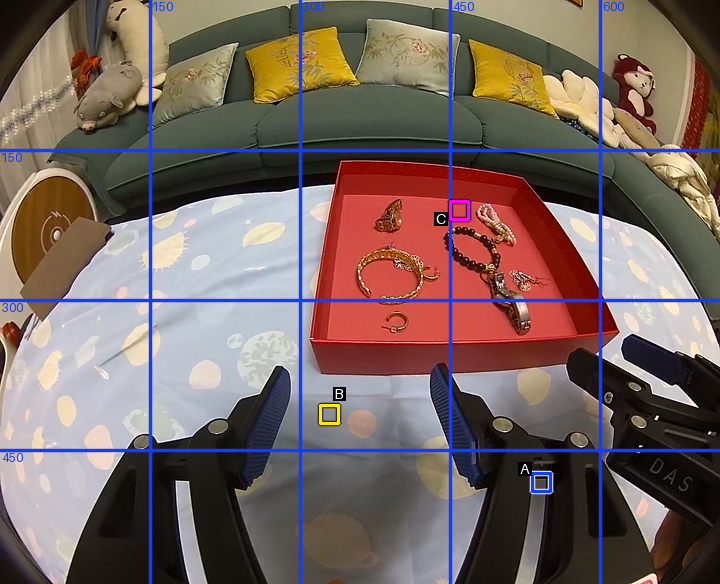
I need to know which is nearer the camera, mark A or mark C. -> mark A
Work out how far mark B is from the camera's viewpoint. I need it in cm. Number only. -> 17.6
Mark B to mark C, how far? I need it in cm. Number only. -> 27.8
